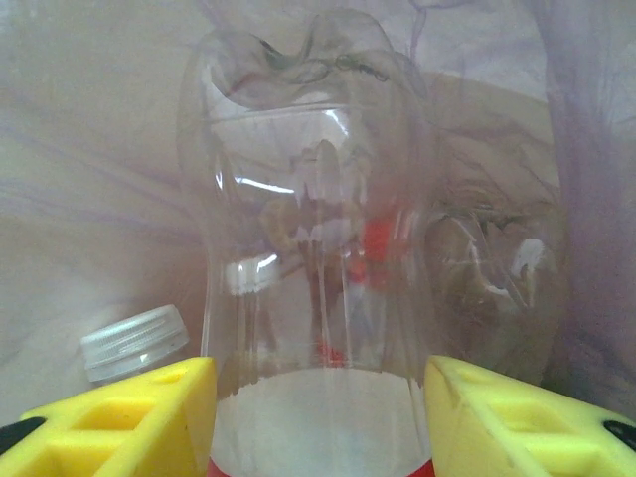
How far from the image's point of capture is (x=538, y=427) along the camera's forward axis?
71 millimetres

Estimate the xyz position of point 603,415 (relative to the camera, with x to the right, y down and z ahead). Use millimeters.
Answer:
(48, 30, 65)

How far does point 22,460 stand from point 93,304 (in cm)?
13.1

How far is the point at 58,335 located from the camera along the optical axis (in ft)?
0.545

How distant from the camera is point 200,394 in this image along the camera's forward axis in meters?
0.082

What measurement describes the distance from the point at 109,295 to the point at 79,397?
11.4 cm

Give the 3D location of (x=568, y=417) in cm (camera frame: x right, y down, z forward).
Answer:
(4.2, 3.0, 6.5)

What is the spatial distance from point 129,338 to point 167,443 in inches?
4.53

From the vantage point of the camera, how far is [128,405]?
7.2 centimetres

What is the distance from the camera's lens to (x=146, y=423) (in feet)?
0.207

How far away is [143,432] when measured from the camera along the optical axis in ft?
0.199

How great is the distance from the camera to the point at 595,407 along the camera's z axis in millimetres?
68

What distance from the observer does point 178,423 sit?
0.229ft

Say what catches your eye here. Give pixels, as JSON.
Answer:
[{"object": "clear bottle", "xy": [313, 229]}, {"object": "loose white cap", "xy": [134, 341]}]

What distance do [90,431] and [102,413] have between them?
11 mm
